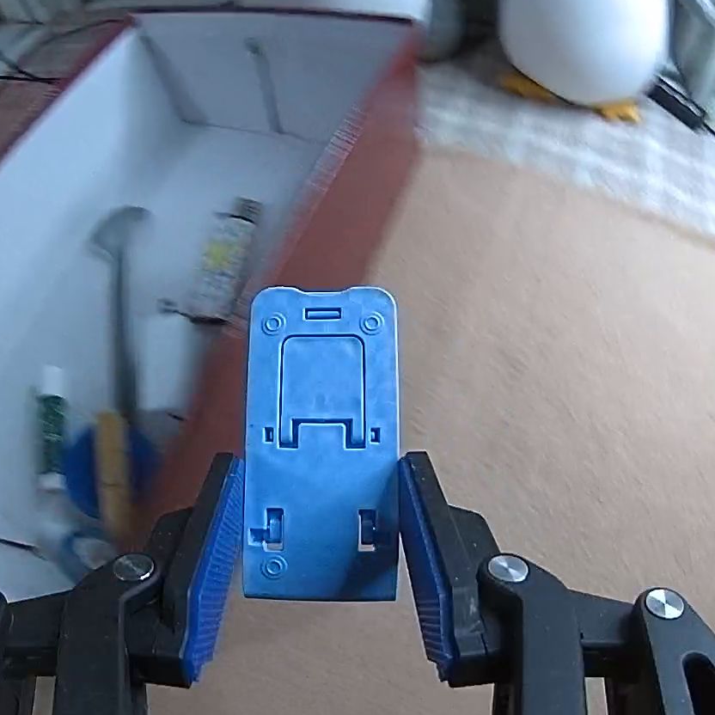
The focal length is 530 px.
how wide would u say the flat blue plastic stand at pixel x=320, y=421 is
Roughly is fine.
roughly 4 centimetres

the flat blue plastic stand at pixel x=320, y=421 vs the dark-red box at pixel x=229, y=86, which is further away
the dark-red box

